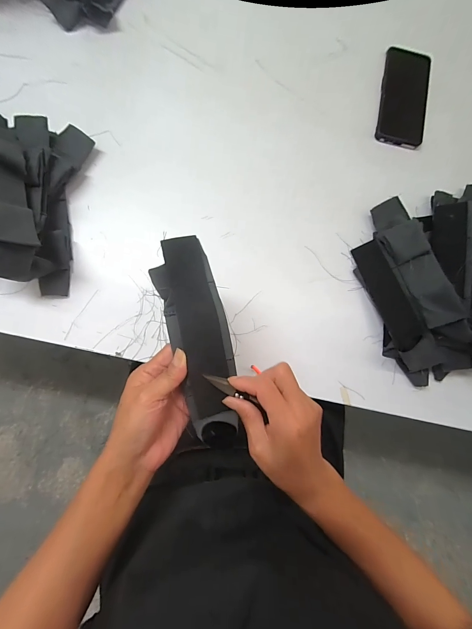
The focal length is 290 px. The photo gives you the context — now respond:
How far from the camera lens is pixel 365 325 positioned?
43.3 centimetres

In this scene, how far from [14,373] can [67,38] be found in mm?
1152

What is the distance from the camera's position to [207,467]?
36.1 cm

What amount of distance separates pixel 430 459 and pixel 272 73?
1381 mm

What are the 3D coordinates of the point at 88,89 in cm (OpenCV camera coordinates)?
(-22.4, -34.3, 43.9)

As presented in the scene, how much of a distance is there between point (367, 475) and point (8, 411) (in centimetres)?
149.3

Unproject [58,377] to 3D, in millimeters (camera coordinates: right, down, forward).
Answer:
(-678, 241, 1101)

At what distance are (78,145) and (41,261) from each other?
17.7 cm

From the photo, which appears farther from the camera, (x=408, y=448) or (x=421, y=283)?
(x=408, y=448)

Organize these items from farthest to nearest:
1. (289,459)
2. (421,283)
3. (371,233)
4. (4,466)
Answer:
(4,466) → (371,233) → (421,283) → (289,459)

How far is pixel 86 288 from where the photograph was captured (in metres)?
0.403

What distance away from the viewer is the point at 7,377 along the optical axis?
1145 millimetres

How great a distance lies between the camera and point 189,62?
45.6cm

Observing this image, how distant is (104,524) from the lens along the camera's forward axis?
23.9 centimetres

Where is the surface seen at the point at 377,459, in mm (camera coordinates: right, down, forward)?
(606, 621, 1232)

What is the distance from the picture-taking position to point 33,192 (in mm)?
365

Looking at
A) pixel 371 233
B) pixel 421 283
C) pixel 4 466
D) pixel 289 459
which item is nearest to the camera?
pixel 289 459

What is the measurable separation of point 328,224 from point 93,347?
399mm

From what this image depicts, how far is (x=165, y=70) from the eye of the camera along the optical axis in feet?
1.480

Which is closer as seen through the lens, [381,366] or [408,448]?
[381,366]

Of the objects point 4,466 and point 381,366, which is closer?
point 381,366

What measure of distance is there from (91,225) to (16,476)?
3.955 ft

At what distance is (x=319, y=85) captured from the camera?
0.478 meters
